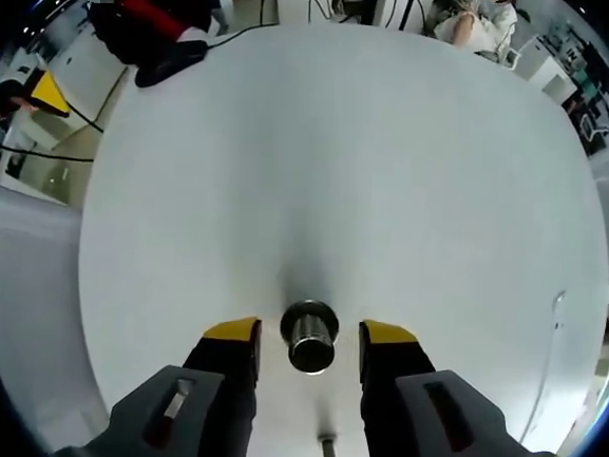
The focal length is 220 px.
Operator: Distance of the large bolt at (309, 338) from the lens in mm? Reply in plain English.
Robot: 81 millimetres.
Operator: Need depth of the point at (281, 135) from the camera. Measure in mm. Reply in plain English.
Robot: Approximately 177 millimetres.
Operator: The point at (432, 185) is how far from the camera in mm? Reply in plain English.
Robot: About 168 millimetres from the camera.
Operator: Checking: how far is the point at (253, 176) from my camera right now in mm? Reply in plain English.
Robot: 169 millimetres, roughly.
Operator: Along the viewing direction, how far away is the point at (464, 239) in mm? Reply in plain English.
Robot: The camera is 158 millimetres from the point at (464, 239).
